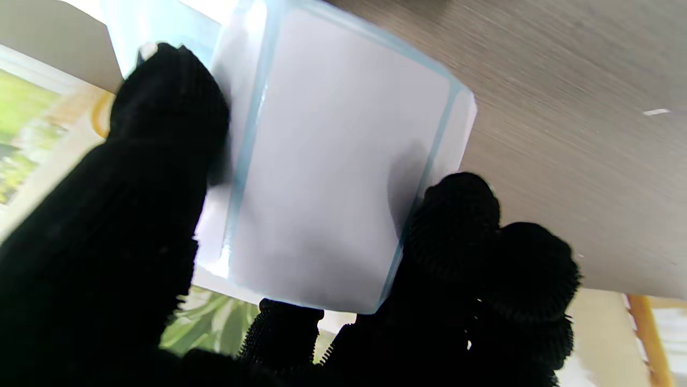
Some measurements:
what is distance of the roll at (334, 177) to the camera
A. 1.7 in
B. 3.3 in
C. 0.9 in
B
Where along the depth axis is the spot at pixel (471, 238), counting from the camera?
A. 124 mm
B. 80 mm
B
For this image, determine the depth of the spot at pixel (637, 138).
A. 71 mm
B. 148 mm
B
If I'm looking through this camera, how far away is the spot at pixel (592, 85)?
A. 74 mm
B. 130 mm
B
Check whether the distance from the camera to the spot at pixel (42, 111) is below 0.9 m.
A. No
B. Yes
B
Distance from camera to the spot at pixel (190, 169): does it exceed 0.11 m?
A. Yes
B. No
B
